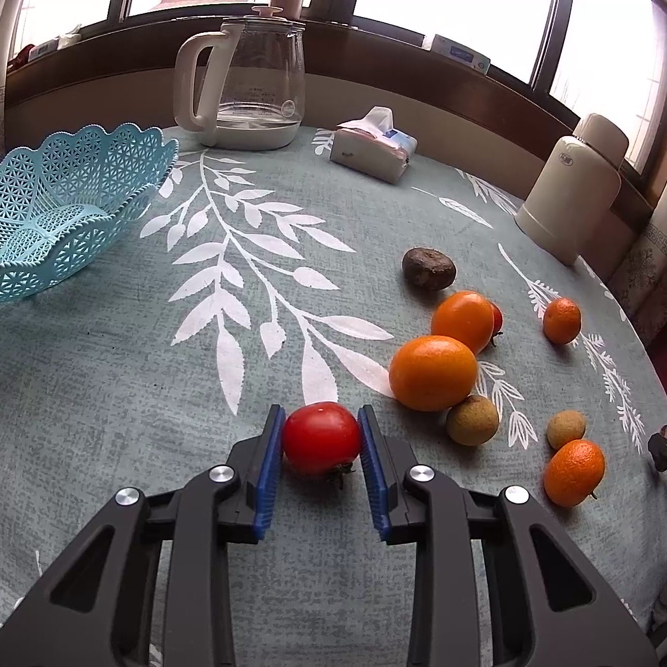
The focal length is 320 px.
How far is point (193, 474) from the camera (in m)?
0.107
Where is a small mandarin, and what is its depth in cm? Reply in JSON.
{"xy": [574, 472], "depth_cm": 11.1}
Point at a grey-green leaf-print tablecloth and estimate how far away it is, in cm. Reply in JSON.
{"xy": [117, 411], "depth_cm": 11.4}
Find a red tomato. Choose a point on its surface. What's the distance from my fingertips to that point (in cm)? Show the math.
Where the fingertips would meet: at (318, 419), depth ≈ 13.1 cm
Red tomato: at (321, 444), depth ≈ 10.1 cm
Ahead = object depth - fingertip depth = 10.1 - 13.1 = -3.0 cm
Right of the fingertips ≈ 0.1 cm
Down from the fingertips ≈ 0.1 cm
Total distance = √(ahead² + right² + down²) = √((-3.0)² + 0.1² + 0.1²) = 3.0 cm
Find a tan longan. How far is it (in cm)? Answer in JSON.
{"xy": [472, 421], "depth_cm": 13.1}
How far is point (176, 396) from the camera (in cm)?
12.8
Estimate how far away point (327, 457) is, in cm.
10.1
